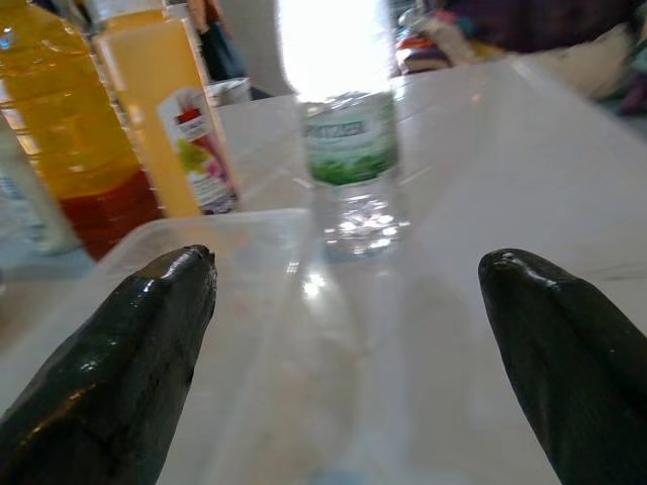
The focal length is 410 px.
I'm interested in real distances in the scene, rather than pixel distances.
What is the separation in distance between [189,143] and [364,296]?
0.141 metres

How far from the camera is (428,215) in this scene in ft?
0.962

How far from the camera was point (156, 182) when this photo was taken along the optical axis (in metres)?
0.265

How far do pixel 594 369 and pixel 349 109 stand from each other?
0.177 meters

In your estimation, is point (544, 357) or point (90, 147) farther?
point (90, 147)

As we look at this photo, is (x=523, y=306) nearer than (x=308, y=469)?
Yes

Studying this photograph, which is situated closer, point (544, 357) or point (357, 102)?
point (544, 357)

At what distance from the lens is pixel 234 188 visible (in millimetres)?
291

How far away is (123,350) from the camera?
0.201ft

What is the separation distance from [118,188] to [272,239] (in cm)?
11.7

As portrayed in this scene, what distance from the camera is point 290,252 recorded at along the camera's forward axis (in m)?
0.271

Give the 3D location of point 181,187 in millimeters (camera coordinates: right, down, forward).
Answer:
(-91, -33, 263)

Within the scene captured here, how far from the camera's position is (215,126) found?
0.266m

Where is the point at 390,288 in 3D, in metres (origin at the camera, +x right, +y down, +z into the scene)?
(0.038, 0.028, 0.233)

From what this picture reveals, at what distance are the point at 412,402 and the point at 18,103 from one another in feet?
0.954

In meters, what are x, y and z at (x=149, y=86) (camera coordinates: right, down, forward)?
(-0.099, -0.086, 0.231)

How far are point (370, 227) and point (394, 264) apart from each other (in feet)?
0.090

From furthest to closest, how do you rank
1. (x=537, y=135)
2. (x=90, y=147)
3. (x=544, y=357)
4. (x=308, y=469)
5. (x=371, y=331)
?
(x=537, y=135) → (x=90, y=147) → (x=371, y=331) → (x=308, y=469) → (x=544, y=357)

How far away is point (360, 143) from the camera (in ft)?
0.723

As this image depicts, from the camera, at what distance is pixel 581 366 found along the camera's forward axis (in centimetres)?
6.5

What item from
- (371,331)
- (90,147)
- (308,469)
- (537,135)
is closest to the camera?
(308,469)

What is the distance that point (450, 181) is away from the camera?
0.329 meters

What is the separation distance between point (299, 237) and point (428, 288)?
95 mm
